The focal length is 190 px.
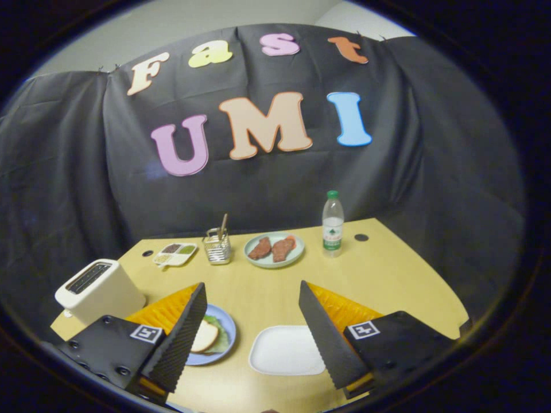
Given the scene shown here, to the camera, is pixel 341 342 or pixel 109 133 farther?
pixel 109 133

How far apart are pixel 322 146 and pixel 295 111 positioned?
203 mm

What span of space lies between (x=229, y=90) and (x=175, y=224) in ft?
2.583

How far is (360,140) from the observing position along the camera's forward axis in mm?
718

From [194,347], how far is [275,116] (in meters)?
0.880

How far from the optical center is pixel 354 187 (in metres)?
0.778

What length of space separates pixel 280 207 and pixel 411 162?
702 mm

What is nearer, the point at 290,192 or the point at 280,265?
the point at 280,265

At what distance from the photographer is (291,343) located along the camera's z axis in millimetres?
276

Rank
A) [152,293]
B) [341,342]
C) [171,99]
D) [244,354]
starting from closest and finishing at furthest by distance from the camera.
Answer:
[341,342] → [244,354] → [152,293] → [171,99]

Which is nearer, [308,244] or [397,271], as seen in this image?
[397,271]

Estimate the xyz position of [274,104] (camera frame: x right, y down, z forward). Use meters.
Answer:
(0.009, -0.484, 0.674)

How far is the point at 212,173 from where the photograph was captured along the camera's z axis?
0.788m

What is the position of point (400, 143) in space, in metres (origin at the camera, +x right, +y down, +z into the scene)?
(0.598, -0.340, 0.693)

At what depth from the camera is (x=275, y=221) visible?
874mm

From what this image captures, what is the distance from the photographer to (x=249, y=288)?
463 millimetres

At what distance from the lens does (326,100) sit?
26.18 inches

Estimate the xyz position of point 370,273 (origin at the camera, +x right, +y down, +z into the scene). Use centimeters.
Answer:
(27.6, 21.3, 45.5)

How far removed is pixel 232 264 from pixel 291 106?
731mm

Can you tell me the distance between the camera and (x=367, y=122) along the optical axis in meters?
0.689

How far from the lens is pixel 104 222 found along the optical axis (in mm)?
680

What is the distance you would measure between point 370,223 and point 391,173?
11.54 inches

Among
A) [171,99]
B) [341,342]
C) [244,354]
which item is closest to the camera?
[341,342]
